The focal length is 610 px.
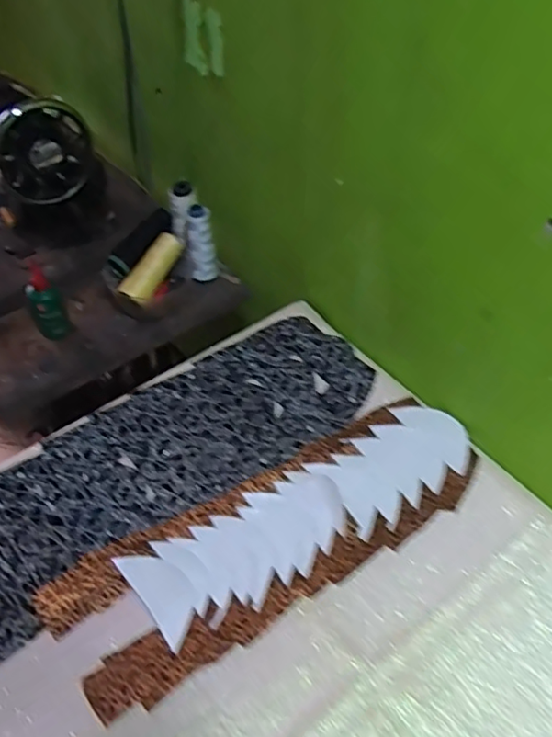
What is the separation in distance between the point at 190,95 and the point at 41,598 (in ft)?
2.463

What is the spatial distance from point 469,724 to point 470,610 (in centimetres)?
10.1

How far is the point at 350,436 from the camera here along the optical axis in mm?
715

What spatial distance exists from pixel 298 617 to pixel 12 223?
74.9 cm

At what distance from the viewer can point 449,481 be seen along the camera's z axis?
26.60 inches

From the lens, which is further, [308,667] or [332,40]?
[332,40]

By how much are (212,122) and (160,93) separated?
114 mm

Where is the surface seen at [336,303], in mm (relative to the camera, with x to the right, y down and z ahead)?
(84, -89, 844)

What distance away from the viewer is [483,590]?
0.593 metres

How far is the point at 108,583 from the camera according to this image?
595 millimetres

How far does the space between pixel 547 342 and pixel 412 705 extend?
0.351 metres

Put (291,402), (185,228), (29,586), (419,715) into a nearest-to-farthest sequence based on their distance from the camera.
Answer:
1. (419,715)
2. (29,586)
3. (291,402)
4. (185,228)

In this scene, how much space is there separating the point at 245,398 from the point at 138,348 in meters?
0.208

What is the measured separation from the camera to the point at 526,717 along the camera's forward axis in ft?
1.721

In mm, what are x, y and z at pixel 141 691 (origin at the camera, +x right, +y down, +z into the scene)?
(-121, 292, 531)

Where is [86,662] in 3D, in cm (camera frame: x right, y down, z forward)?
(-17.7, 27.5, 55.1)

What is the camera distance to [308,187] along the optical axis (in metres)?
0.794

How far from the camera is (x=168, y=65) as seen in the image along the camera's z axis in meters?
0.978

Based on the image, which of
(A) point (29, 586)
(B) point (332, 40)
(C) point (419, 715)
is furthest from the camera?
(B) point (332, 40)

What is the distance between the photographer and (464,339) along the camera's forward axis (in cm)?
66.0

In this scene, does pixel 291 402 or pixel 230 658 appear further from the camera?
pixel 291 402

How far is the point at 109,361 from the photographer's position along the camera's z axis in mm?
849
